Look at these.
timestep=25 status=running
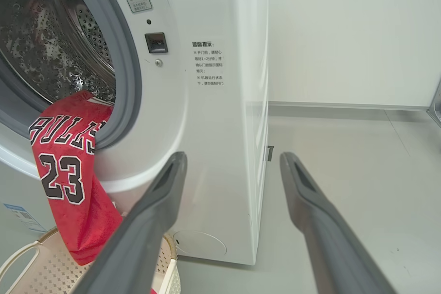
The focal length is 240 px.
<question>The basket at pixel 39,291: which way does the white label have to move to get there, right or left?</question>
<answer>left</answer>
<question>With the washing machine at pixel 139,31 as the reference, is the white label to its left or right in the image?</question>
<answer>right</answer>
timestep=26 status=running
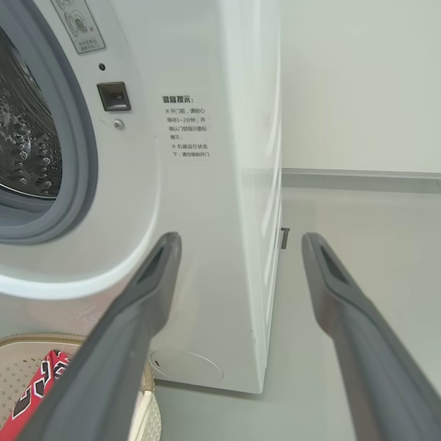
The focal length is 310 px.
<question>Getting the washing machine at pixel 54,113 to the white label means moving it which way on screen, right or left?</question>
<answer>right</answer>
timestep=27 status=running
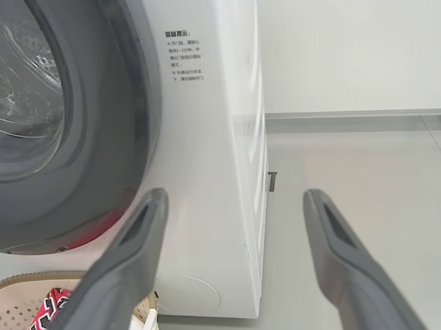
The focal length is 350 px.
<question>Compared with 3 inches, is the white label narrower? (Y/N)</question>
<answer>Y.</answer>
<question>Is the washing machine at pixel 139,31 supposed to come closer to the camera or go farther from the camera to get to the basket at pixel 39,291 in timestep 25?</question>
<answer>farther</answer>
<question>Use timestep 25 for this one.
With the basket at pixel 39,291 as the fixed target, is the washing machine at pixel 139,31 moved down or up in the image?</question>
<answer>down</answer>
